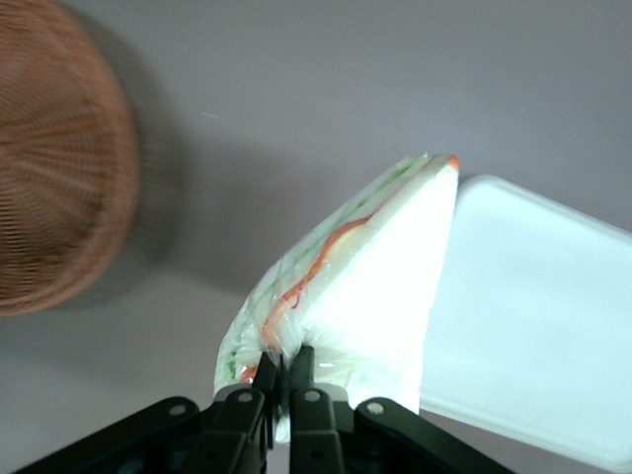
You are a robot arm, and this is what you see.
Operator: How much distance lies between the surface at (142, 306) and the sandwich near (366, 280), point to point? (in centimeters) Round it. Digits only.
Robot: 35
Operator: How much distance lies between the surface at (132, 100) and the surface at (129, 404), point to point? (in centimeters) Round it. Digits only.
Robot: 34
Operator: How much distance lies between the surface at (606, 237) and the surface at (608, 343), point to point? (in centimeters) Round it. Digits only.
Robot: 13
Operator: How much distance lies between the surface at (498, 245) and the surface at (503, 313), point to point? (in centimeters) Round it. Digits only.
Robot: 8
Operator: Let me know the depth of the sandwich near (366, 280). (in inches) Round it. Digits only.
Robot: 5
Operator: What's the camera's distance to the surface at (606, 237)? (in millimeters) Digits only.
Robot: 403
